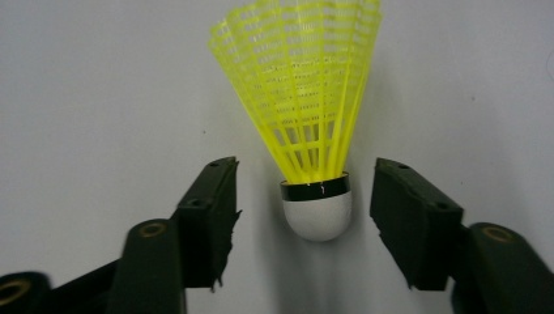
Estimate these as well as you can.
**Question:** Is the shuttlecock at x=307, y=98 nearer the camera than point x=460, y=238, or is it the reverse?
**Answer:** point x=460, y=238

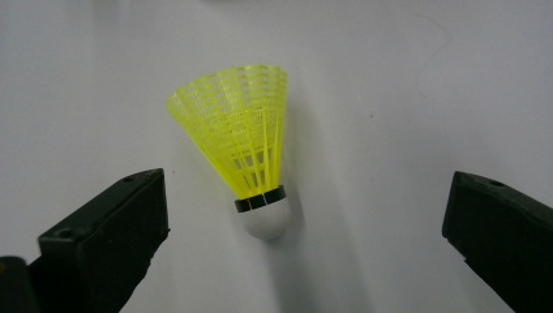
**Question:** Is the shuttlecock at x=244, y=153 nearer the camera than point x=407, y=119, or is it the reverse?
**Answer:** the shuttlecock at x=244, y=153

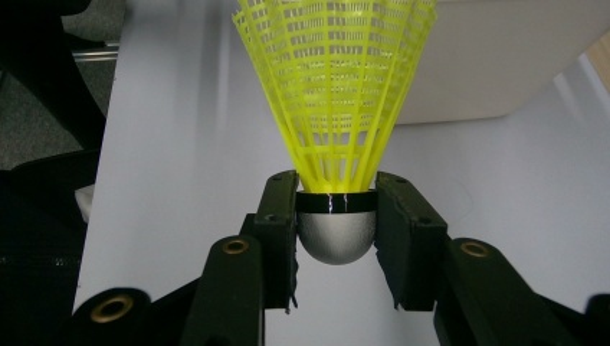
**Question:** Is point x=176, y=38 nearer the camera than point x=169, y=304, or is it the reverse?
**Answer:** point x=169, y=304

